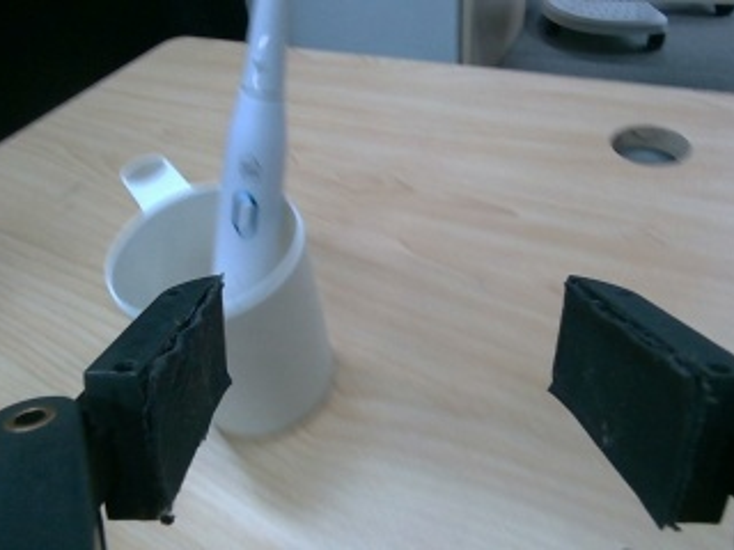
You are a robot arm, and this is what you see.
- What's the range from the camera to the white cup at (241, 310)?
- 16.9 centimetres.
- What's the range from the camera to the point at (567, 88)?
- 41.6 centimetres.
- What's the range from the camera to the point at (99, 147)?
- 44.6 centimetres.
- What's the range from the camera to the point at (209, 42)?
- 58.7 centimetres.
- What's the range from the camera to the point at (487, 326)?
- 26.4 centimetres.
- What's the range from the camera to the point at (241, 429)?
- 23.2 centimetres.
